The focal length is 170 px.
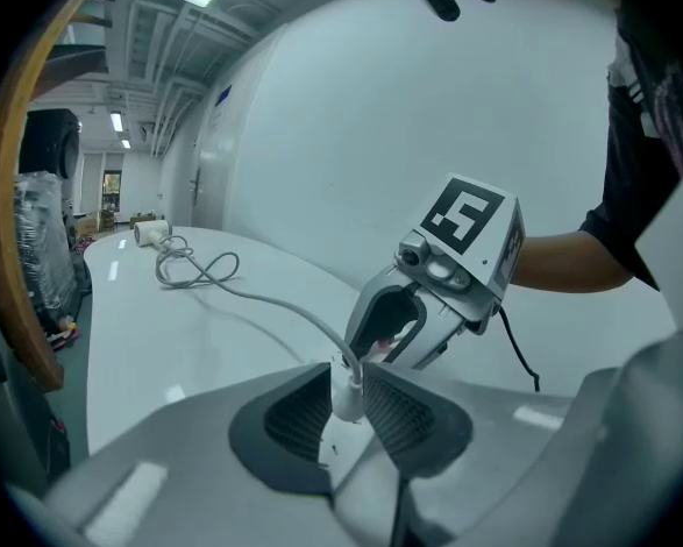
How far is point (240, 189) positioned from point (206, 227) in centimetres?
60.0

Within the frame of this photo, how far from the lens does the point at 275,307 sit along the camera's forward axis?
0.938ft

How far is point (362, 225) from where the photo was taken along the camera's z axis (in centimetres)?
45.0

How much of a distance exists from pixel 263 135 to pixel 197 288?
0.729 meters

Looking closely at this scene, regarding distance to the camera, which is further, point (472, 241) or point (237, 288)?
point (237, 288)

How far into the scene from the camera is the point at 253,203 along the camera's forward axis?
0.704 meters

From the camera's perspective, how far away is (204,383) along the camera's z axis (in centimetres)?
12.9

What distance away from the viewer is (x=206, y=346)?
171 millimetres

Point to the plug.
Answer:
(347, 399)

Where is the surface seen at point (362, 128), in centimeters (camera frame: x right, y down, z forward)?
(5.6, -40.0, 40.4)

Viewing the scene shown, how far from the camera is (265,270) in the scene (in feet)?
1.393

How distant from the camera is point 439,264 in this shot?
0.439 ft

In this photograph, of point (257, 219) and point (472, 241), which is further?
point (257, 219)

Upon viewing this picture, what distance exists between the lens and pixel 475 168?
286 mm

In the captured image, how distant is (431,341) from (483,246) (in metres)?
0.079

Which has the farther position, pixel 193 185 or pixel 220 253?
pixel 193 185

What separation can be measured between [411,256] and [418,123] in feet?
1.345

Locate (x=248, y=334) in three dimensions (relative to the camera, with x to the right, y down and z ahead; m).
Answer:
(-0.123, 0.081, 0.211)
